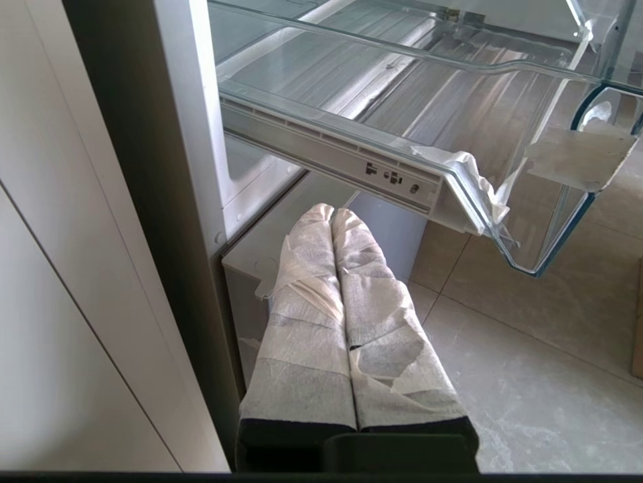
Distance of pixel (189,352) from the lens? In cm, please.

48.5

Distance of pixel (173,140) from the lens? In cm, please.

27.9

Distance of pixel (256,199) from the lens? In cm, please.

40.3

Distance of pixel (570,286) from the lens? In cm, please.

135.0

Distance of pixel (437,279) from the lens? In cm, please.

135.2

